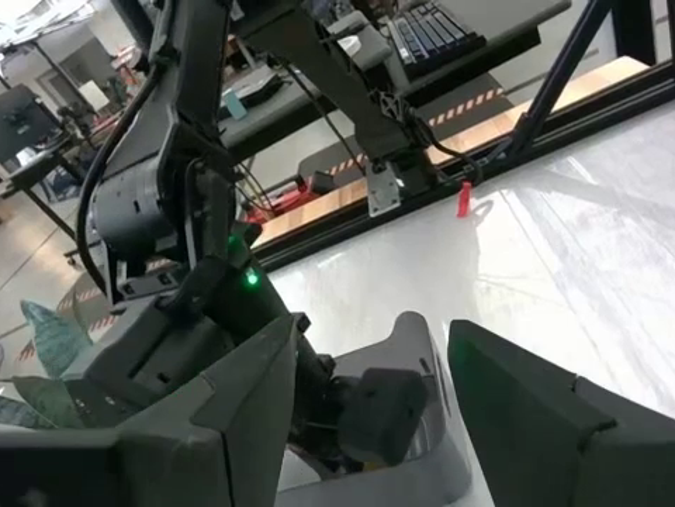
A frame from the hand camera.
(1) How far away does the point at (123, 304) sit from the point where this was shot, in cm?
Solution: 25.3 centimeters
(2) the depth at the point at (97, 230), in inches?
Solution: 9.8 inches
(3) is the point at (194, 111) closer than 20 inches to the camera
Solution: Yes
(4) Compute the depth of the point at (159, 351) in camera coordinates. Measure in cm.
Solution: 22.8 centimeters
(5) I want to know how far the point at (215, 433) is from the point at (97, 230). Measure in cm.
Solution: 22.8 centimeters
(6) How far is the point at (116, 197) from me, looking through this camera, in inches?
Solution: 9.6 inches
